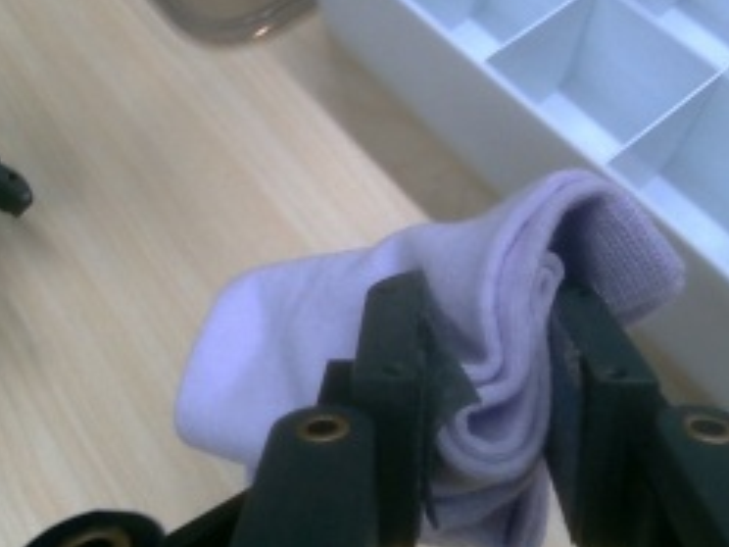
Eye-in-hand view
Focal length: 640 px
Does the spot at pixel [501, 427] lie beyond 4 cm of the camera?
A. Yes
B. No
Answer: A. Yes
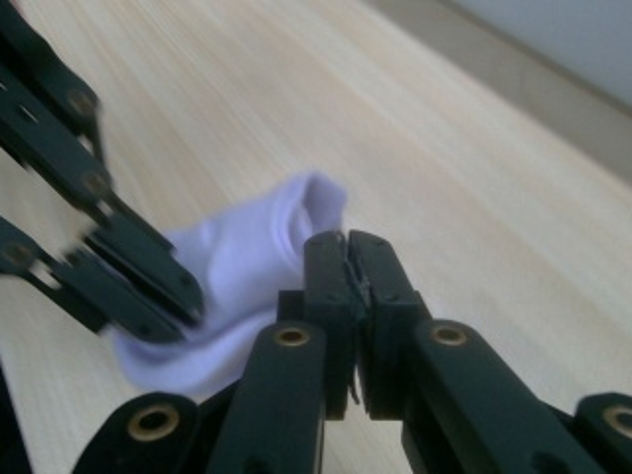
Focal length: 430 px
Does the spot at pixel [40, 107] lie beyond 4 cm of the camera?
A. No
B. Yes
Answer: B. Yes
